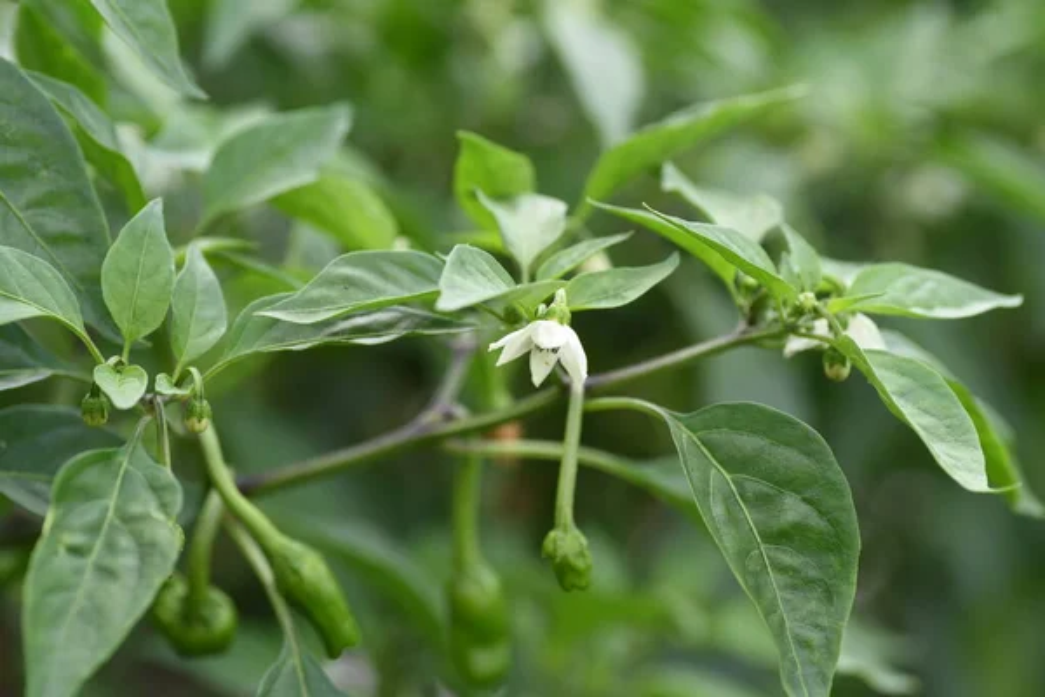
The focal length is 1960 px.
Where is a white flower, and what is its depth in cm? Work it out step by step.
Position in the image: (852, 330)
Opposite edges: (784, 344), (878, 331)
Size in the image = sqrt((878 - 784)^2 + (344 - 331)^2) = 95 px
Real size: about 1.8 cm
Distance = focal length * real size / size in the image = 1960 * 1.8 / 95 = 37.1 cm
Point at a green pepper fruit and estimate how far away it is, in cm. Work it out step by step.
Position in the image: (479, 628)
Opposite edges: (474, 565), (485, 689)
Size in the image = sqrt((485 - 474)^2 + (689 - 565)^2) = 124 px
Real size: about 2.7 cm
Distance = focal length * real size / size in the image = 1960 * 2.7 / 124 = 42.7 cm
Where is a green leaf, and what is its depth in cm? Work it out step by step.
Position in the image: (326, 331)
Opposite edges: (225, 342), (472, 324)
Size in the image = sqrt((472 - 225)^2 + (342 - 324)^2) = 248 px
Real size: about 4.3 cm
Distance = focal length * real size / size in the image = 1960 * 4.3 / 248 = 34.0 cm
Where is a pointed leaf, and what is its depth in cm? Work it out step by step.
Position in the image: (674, 140)
Opposite edges: (584, 187), (802, 87)
Size in the image = sqrt((802 - 584)^2 + (187 - 87)^2) = 240 px
Real size: about 5.1 cm
Distance = focal length * real size / size in the image = 1960 * 5.1 / 240 = 41.6 cm
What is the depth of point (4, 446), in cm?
34.8
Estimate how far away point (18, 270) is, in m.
0.320
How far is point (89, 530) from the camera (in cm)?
30.7
